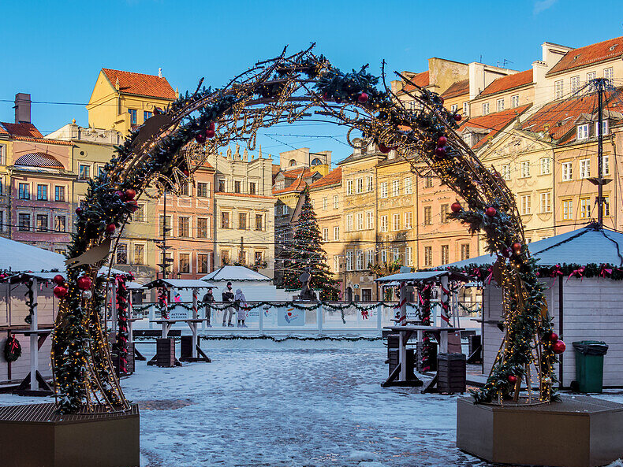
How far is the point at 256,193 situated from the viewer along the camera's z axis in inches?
2785

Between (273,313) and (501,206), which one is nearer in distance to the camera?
(501,206)

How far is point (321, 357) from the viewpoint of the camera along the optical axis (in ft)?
80.2

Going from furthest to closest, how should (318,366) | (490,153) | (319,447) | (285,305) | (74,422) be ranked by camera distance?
(490,153), (285,305), (318,366), (319,447), (74,422)

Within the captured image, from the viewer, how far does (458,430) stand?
10069 mm

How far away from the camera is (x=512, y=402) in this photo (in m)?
9.39

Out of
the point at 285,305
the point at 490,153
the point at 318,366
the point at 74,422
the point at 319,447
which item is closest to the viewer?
the point at 74,422

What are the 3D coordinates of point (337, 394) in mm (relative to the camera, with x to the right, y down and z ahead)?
(491, 2997, 15708)

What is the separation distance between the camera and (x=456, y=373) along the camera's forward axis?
1577cm

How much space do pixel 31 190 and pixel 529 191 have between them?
111 feet

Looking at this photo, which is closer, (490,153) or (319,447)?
(319,447)

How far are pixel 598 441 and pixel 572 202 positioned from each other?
4358cm

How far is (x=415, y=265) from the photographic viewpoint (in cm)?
6332

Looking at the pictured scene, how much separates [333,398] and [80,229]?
7.20m

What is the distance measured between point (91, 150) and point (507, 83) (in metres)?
31.5

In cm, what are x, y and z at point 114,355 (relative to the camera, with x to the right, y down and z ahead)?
(-450, 279, 1913)

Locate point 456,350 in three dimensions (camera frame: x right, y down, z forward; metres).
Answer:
(3.62, 2.92, 21.11)

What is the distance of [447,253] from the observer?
197ft

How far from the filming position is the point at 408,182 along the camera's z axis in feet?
210

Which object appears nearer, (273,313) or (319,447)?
(319,447)

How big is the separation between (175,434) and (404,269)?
54.3 metres

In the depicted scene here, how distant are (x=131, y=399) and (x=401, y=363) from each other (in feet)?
18.3

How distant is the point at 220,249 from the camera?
67469mm
